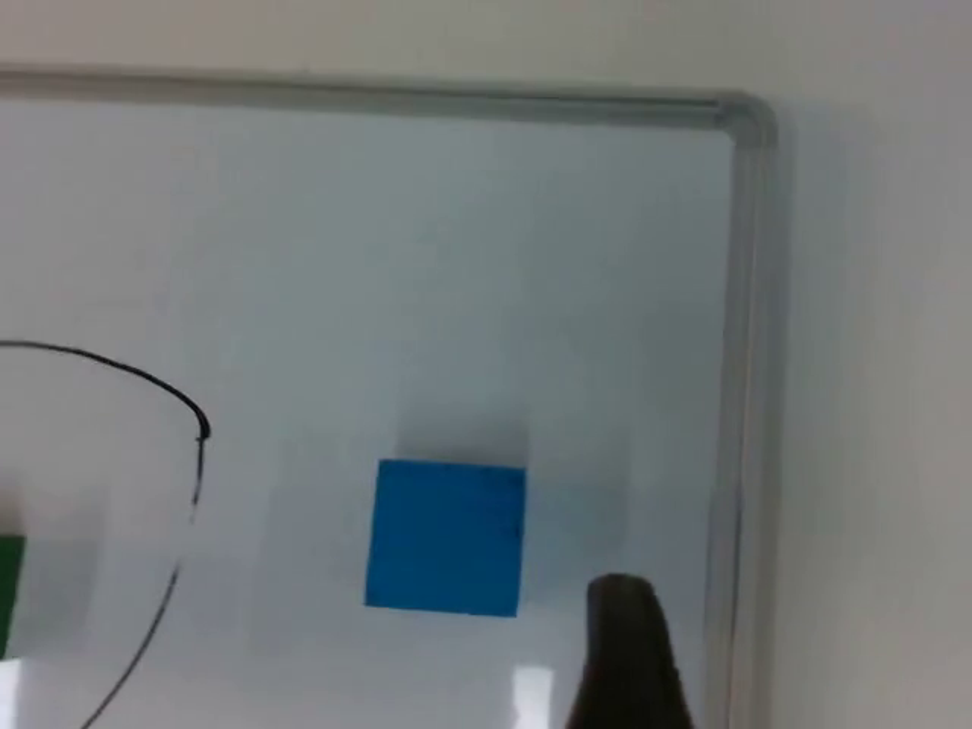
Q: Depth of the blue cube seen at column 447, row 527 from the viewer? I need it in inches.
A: 12.0in.
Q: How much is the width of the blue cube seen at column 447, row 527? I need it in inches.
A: 1.9in.
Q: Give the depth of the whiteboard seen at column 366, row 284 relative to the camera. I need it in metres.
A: 0.379m.
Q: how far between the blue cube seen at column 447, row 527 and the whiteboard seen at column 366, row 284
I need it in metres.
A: 0.121m.
